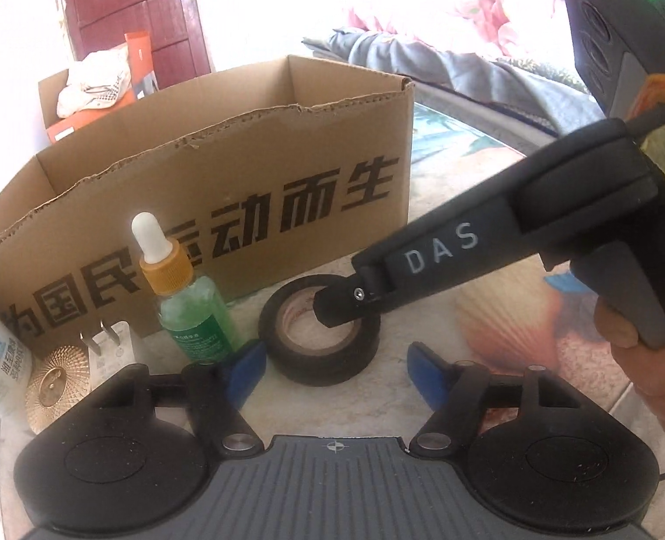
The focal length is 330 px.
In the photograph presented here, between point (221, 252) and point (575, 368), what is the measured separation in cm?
21.0

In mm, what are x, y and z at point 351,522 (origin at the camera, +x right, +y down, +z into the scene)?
(3, 38, 39)

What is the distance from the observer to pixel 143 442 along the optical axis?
0.170 feet

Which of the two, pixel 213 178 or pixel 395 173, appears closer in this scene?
pixel 213 178

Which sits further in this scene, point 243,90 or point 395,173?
point 243,90

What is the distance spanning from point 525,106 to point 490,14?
0.54 metres

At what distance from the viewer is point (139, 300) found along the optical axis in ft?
0.55

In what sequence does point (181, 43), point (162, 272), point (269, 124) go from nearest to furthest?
point (162, 272), point (269, 124), point (181, 43)

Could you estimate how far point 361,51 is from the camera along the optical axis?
2.313ft

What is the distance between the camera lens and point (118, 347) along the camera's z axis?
126 millimetres

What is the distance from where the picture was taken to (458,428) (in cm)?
6.3

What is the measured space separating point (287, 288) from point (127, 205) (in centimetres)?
9.8

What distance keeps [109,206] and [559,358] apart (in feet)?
0.81

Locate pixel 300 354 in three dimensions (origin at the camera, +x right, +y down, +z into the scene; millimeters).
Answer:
(-15, 41, 156)

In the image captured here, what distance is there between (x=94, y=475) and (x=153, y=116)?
1.094ft

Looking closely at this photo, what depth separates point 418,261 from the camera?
3.28 inches

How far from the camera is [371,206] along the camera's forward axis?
201 millimetres

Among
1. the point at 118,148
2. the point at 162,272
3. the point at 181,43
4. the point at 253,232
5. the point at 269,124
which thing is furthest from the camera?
the point at 181,43

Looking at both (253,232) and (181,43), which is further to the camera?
(181,43)

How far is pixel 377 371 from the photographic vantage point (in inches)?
6.33

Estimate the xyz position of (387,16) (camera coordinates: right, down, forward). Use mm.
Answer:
(158, -740, 738)

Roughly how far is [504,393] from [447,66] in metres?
0.59

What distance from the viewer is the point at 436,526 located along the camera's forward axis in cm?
3.7
